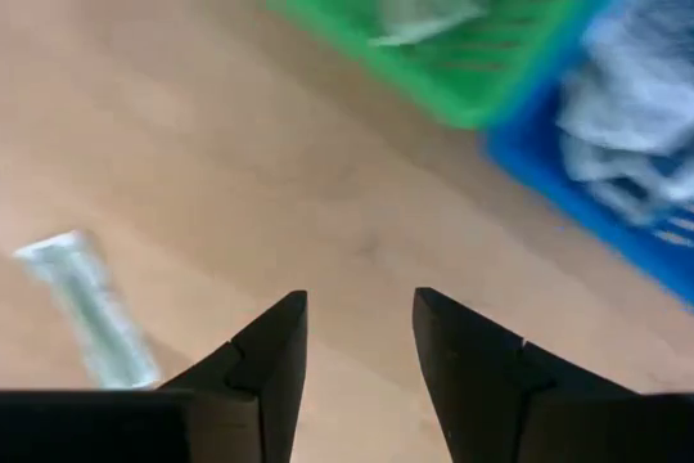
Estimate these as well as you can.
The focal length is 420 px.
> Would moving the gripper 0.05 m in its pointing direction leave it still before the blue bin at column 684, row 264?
no
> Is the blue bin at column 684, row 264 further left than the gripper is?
no
